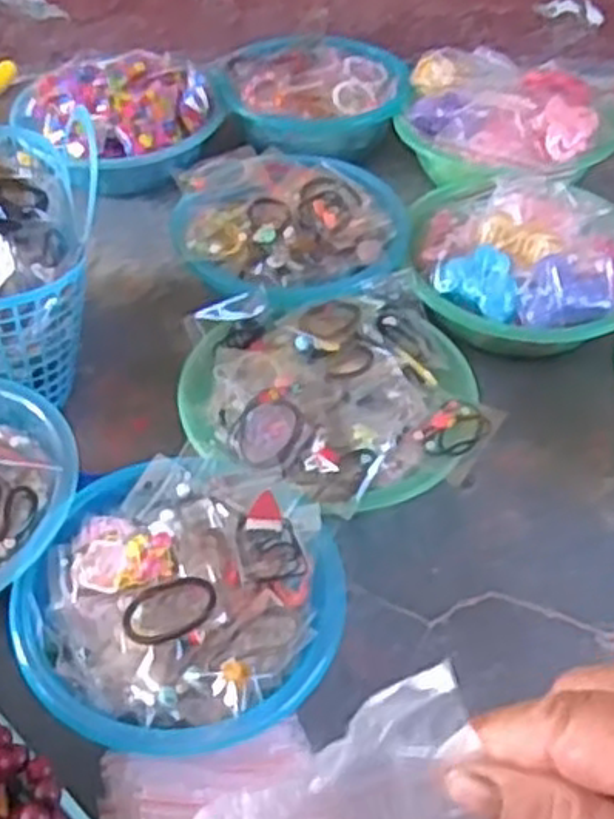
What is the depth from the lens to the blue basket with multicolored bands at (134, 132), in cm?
110.1
